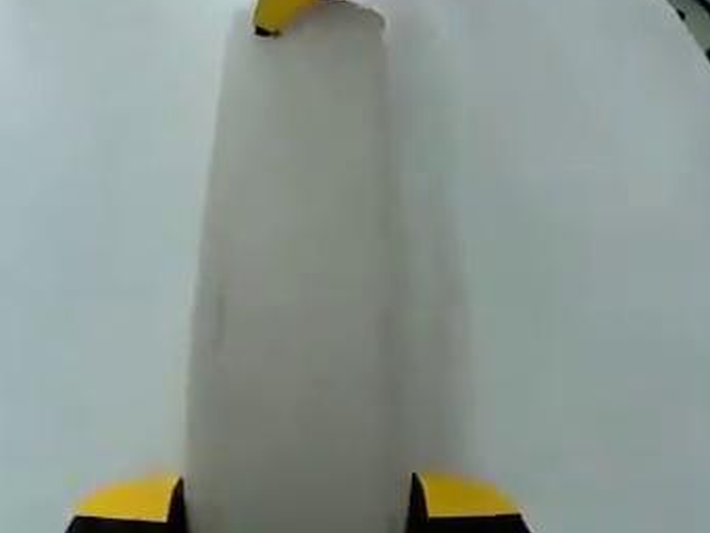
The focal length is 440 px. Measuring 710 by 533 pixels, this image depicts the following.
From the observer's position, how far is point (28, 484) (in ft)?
0.351

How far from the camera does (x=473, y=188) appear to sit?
0.527ft

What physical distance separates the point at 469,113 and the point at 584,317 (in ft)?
0.308

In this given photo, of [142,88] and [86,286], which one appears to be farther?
[142,88]

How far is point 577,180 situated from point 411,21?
0.109m

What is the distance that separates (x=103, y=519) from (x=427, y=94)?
0.184 metres

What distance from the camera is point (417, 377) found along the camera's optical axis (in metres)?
0.134

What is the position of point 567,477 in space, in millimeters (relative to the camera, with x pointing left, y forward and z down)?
(-75, 127, 71)

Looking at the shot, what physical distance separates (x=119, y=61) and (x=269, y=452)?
7.29 inches

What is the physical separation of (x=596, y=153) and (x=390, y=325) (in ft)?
0.452

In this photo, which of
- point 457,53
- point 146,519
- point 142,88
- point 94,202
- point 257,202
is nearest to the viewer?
point 146,519

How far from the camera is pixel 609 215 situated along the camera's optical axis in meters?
0.165

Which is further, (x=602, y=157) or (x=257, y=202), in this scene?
(x=602, y=157)

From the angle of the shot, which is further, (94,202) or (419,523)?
(94,202)

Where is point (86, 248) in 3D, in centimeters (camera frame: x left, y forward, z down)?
(9.7, 13.9, -0.7)

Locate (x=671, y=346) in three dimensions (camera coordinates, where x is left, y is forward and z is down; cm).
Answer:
(-13.4, 14.8, 3.2)

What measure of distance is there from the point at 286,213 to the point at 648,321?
0.484 ft

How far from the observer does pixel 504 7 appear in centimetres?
20.9

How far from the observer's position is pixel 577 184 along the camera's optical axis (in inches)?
6.63

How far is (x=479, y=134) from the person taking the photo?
0.171m

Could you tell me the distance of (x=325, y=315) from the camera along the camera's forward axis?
11.0cm

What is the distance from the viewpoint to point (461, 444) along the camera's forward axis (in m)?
0.128

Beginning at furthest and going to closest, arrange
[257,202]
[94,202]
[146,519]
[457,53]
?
[457,53] → [94,202] → [257,202] → [146,519]
